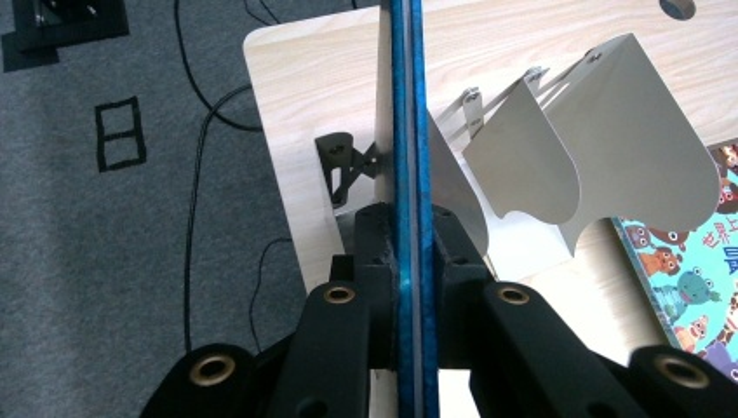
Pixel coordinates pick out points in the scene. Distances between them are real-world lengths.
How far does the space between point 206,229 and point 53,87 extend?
614 millimetres

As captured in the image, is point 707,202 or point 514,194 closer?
point 707,202

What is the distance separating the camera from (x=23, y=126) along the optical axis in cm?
102.5

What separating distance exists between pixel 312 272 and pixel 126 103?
3.325ft

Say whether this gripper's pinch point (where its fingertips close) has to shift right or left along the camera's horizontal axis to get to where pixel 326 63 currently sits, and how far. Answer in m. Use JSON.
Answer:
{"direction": "left", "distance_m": 0.057}

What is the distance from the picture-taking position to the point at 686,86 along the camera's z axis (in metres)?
0.457

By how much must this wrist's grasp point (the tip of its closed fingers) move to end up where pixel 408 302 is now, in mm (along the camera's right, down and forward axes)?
(-1, 12, -34)

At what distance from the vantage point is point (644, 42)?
1.540 ft

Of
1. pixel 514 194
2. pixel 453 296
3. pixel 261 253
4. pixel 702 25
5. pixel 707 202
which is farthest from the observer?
pixel 261 253

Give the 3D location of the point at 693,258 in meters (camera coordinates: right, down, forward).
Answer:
(0.312, 0.048, 0.361)

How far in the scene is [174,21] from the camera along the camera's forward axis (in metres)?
1.144

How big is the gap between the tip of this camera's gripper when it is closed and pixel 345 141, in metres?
0.126

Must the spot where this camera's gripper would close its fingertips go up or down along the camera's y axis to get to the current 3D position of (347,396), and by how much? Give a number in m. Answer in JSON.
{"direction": "down", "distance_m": 0.017}

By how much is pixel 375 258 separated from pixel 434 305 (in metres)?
0.016

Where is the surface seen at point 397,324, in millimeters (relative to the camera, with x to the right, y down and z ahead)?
(6, 24, 79)

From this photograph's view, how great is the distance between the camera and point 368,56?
1.405 feet

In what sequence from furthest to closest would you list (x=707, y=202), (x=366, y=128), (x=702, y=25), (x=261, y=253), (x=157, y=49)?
(x=157, y=49) → (x=261, y=253) → (x=702, y=25) → (x=366, y=128) → (x=707, y=202)

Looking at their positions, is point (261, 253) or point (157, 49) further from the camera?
point (157, 49)

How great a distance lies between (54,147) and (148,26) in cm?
44.1

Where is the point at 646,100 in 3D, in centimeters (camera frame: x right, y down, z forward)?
(19.0, -7.5, 25.6)

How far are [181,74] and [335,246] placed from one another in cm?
99.4

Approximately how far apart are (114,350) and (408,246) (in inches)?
42.35

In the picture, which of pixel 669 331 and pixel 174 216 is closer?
pixel 669 331

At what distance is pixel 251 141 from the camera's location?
106.2 centimetres

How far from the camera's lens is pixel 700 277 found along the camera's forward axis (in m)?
0.356

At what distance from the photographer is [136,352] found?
90.0 cm

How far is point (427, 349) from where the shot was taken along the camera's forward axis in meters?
0.077
